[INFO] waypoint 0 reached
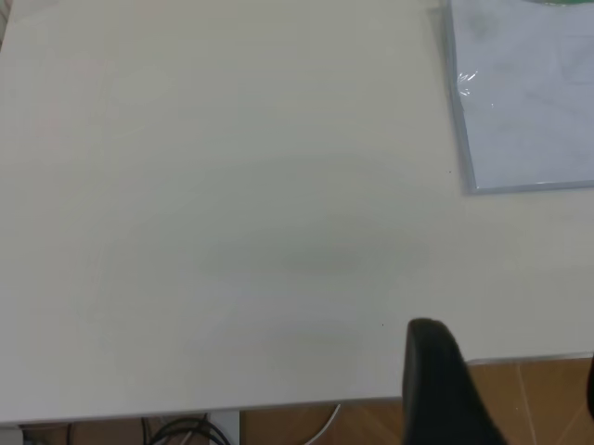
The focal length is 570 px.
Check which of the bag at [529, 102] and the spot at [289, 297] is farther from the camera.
It's the bag at [529, 102].
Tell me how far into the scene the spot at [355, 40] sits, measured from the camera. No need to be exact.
It's about 60 cm away.
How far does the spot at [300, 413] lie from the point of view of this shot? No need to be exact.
122 cm from the camera.
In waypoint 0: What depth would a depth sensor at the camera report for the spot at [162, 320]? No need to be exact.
Close to 47 cm.
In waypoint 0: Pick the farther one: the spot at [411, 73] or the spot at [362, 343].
The spot at [411, 73], I'd say.
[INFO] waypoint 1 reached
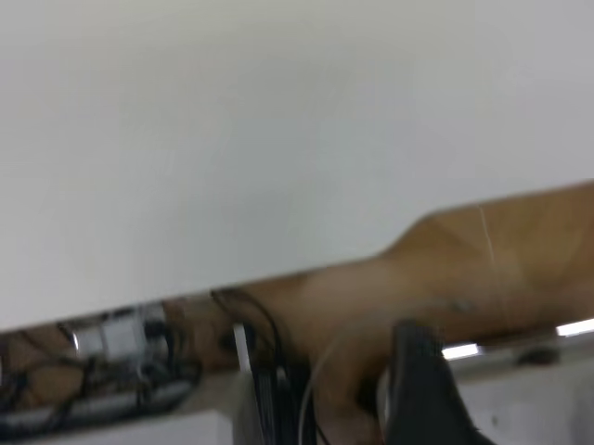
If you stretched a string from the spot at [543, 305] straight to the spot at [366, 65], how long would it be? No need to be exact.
Somewhere around 63 cm.
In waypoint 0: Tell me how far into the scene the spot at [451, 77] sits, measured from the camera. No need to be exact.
Its depth is about 58 cm.
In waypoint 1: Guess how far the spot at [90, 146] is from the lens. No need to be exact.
That's 43 cm.
